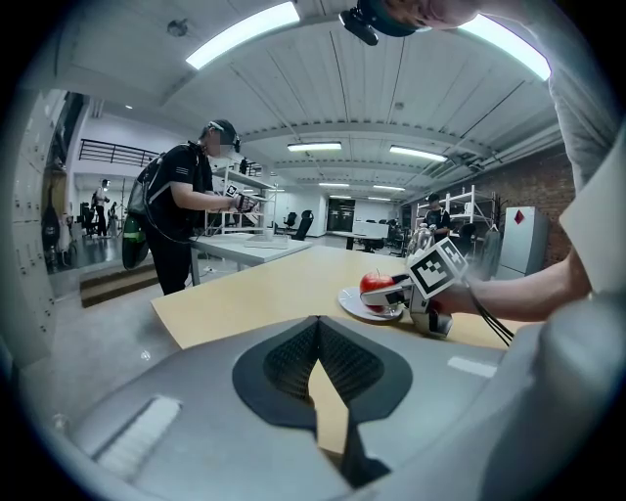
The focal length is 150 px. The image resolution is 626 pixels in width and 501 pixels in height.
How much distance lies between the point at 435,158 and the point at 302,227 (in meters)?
2.965

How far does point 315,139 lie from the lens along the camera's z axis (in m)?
3.033

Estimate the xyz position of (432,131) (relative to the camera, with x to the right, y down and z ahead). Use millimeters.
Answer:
(2150, -2120, 1868)

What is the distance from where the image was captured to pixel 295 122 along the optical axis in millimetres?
2421

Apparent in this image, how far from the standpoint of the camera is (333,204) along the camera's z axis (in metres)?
5.369

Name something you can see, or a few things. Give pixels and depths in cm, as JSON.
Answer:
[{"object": "apple", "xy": [375, 286], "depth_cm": 29.7}]

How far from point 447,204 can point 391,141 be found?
6.612ft

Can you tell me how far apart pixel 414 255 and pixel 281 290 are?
0.579 meters

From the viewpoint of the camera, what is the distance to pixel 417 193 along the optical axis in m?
4.493

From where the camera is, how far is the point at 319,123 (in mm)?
2400

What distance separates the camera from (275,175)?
210.28 inches

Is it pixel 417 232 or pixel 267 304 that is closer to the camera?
pixel 267 304

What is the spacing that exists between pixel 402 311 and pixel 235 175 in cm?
365.6

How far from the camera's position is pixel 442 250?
0.601 feet

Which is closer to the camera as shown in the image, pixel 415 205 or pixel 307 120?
pixel 307 120

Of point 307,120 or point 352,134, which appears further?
point 352,134

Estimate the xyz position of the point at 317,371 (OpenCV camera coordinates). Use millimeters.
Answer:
(2, 168, 165)

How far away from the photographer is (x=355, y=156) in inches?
146.62
